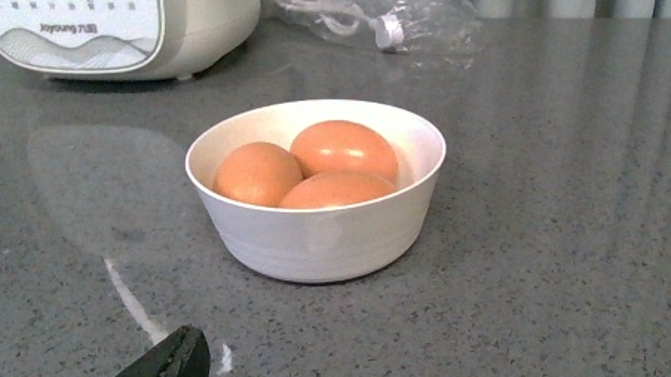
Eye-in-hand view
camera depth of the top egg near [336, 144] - 12 inches
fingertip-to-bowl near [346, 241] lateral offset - 1 inch to the left
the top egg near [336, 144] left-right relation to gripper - Left
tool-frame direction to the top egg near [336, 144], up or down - Down
